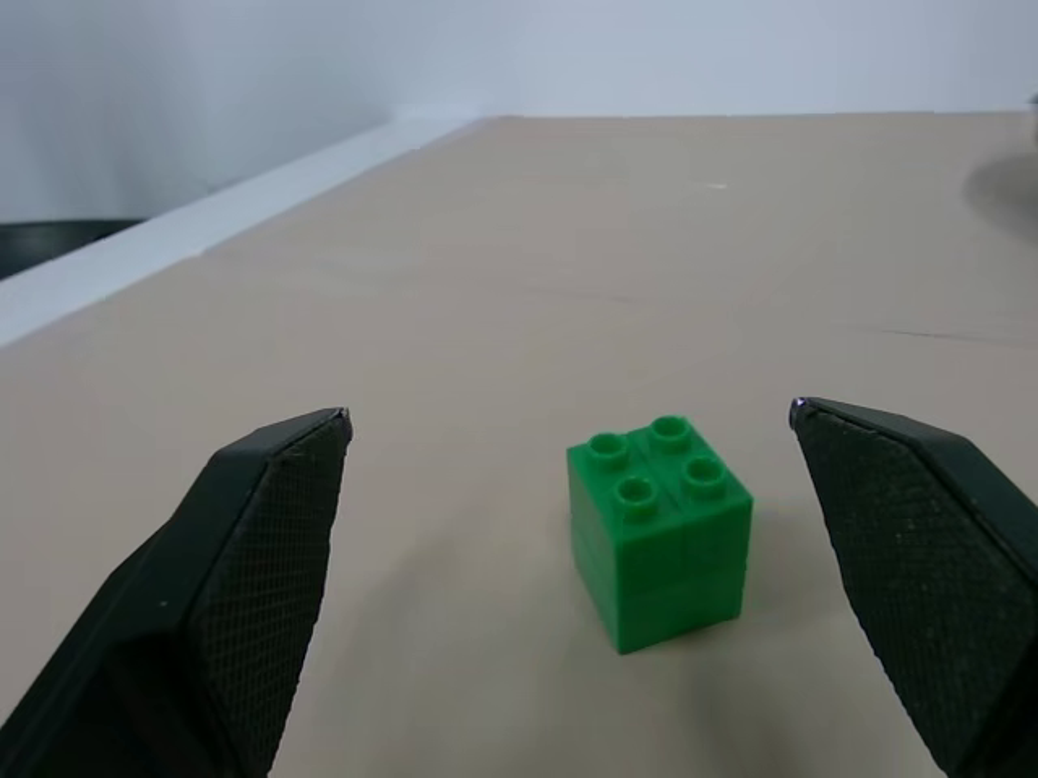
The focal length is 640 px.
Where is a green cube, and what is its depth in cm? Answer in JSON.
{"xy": [660, 511], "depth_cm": 13.5}
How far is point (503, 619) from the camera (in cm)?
15.3
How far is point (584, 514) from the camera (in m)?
0.149
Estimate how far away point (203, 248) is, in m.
0.436
